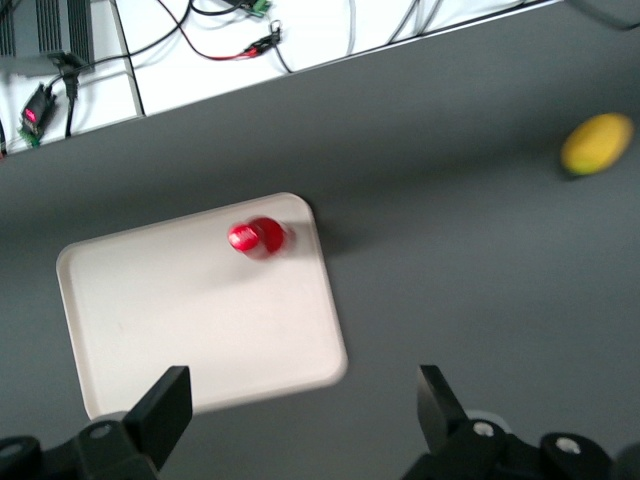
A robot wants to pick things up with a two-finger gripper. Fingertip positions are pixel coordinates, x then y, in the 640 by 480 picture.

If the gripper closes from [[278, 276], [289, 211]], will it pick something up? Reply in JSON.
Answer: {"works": false, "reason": "misses"}

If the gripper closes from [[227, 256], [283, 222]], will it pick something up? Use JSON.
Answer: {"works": true}

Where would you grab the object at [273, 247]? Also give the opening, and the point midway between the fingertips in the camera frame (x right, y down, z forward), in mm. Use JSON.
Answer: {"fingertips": [[237, 214], [271, 261]], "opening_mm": 66, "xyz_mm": [-78, -3, 432]}

